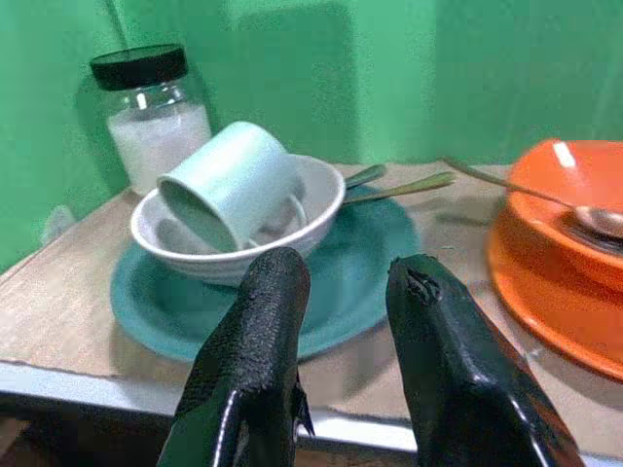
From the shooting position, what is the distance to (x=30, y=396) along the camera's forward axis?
252mm

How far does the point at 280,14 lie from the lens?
0.40 metres

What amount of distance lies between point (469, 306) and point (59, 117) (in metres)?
0.44

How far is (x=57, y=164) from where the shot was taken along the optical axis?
0.39m

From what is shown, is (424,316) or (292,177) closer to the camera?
(424,316)

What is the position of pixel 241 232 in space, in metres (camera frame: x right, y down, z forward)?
(-0.050, -0.002, 0.278)

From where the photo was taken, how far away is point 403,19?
0.38 m

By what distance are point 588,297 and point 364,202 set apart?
173 millimetres

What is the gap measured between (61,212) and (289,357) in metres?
0.42

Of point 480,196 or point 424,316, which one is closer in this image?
point 424,316

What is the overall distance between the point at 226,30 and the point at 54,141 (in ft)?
0.68

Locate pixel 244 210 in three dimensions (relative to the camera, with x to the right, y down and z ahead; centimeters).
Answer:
(-4.8, -1.7, 27.9)

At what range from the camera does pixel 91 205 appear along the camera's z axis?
1.404 ft

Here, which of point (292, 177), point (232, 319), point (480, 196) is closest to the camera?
point (232, 319)

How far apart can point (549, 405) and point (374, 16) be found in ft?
1.33

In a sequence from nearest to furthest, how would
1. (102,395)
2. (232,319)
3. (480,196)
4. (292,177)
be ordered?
(232,319) < (102,395) < (292,177) < (480,196)

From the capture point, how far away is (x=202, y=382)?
2.41 inches

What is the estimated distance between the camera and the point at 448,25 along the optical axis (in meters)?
0.38

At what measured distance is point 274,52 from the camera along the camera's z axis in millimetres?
421

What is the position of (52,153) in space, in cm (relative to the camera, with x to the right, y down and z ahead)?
(-25.5, -8.0, 38.6)

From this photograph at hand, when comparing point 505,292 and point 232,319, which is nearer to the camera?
point 232,319

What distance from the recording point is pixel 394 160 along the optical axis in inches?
18.06

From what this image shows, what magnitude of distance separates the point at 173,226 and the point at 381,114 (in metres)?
0.25
